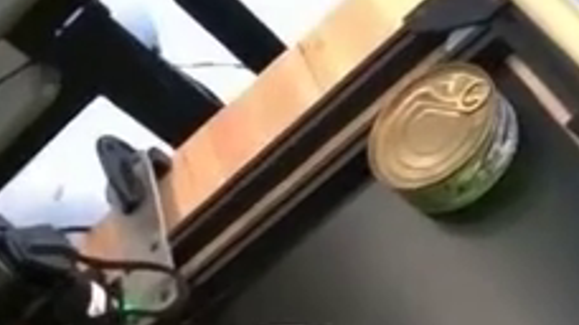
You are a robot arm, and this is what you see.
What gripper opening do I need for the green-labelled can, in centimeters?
8

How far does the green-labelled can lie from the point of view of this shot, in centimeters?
48

